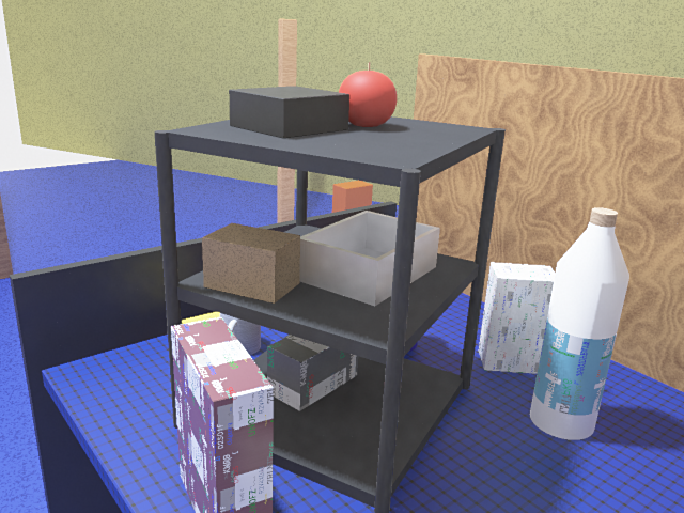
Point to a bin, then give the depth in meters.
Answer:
[359,268], 0.723 meters

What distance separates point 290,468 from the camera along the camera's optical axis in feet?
2.46

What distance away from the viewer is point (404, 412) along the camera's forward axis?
2.787ft

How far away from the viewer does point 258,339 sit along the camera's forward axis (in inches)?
39.85

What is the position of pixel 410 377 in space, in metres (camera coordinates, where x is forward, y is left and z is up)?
(0.932, -0.104, -0.185)

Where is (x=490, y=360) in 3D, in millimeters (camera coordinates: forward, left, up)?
(988, -238, -168)

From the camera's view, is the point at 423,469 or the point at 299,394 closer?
the point at 423,469

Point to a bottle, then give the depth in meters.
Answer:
(580, 331), 0.781 meters

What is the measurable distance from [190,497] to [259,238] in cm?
30.5

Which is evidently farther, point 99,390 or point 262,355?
point 262,355

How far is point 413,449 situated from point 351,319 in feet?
0.69

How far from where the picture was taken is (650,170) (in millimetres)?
934

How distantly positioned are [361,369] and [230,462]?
1.319ft

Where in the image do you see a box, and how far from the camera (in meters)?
[515,316], 0.958 meters

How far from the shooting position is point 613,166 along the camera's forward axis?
977mm

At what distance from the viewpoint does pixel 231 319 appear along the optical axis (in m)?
0.98

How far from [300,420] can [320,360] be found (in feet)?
0.27

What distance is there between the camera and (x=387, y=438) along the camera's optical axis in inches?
25.69

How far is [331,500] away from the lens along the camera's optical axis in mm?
710

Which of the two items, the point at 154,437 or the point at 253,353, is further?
the point at 253,353
